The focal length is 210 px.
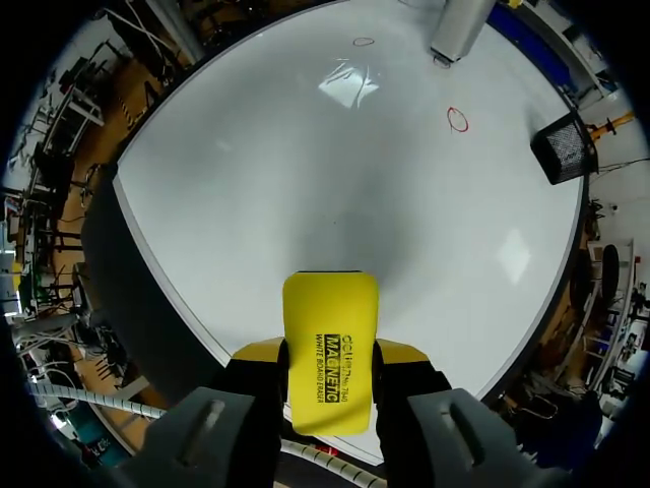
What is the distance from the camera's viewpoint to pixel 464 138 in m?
0.177

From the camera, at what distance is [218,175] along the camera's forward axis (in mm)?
178

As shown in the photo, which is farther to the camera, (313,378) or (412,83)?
(412,83)

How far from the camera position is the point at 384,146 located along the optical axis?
0.583 feet

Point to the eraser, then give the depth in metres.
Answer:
[330,350], 0.093 metres

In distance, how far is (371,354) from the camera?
0.307 feet

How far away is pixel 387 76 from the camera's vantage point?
18.0cm

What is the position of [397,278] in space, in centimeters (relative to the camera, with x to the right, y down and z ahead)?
(5.7, 2.5, 17.5)

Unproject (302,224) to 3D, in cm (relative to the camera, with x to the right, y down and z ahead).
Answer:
(-2.3, -2.1, 17.7)

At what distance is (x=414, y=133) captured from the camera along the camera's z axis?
178mm

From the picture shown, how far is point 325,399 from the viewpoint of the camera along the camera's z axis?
0.093m

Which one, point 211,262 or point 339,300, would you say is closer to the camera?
point 339,300

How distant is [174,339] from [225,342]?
73mm

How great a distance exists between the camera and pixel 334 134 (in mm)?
178

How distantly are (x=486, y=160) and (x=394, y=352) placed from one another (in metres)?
0.225

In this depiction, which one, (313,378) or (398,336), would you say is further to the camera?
(398,336)

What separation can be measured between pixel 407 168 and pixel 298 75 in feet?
0.529

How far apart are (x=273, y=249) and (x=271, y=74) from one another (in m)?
0.204
